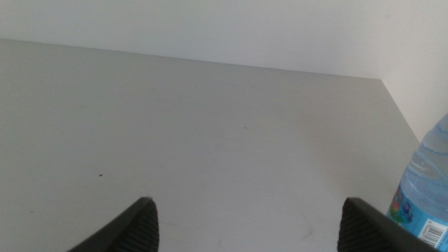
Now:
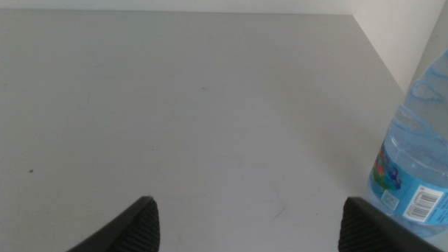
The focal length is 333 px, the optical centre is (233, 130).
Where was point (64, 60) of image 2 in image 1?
[131, 91]
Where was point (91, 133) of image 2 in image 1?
[149, 150]
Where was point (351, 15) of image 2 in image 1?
[380, 81]
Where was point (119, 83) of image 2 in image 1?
[175, 114]
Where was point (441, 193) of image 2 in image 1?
[446, 227]
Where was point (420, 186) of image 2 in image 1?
[428, 220]
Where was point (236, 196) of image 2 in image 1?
[267, 216]
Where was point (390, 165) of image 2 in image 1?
[404, 200]
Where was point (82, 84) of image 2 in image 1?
[144, 111]
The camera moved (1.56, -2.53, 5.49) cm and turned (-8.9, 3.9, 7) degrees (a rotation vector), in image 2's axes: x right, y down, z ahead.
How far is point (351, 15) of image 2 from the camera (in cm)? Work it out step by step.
Same point in image 1: (380, 81)
Lens distortion: small
Without the rotation = (380, 81) rotated by (8.9, -3.9, -7) degrees = (349, 12)
Shift in y = 12 - 15 = -3 px, too small to triangulate
Depth ≈ 56.0 cm
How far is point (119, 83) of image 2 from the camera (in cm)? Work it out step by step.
Same point in image 1: (175, 114)
Lens distortion: small
Without the rotation = (175, 114) rotated by (8.9, -3.9, -7) degrees = (145, 70)
Shift in x = 145 - 119 = 26 px
Pixels from centre = 145 - 233 = -88 px
Depth = (focal length · move right - pixels from centre · move ahead) / shift = (333 · 1.56 - (-88) · 5.49) / 26 = (519.48 - (-483.12)) / 26 = 1002.6 / 26 = 38.6 cm
